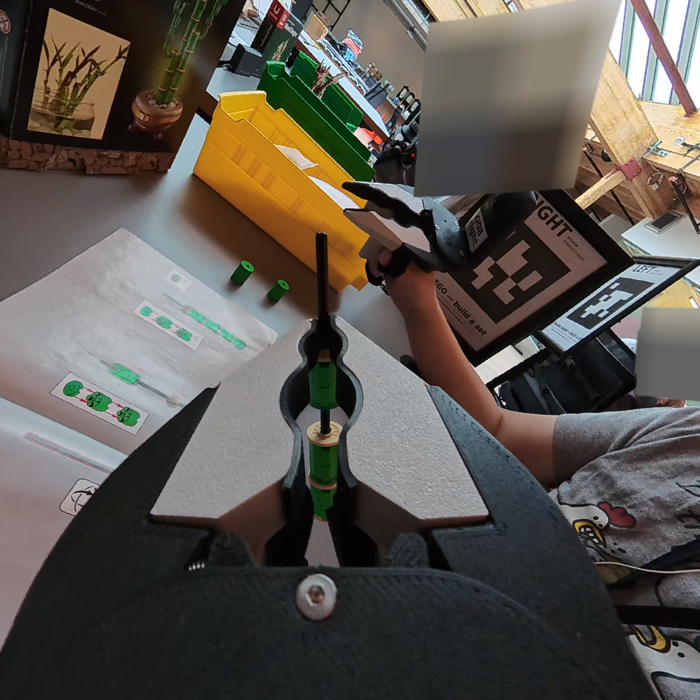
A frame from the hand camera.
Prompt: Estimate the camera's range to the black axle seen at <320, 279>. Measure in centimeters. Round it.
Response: 13 centimeters

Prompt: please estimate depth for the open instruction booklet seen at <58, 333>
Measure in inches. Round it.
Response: 8 inches

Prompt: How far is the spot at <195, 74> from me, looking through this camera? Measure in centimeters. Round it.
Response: 34 centimeters

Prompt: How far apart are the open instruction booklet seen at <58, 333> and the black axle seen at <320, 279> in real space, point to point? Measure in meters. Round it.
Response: 0.20 meters

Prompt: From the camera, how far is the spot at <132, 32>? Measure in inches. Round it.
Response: 10 inches

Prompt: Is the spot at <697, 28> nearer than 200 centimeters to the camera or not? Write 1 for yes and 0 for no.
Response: 0

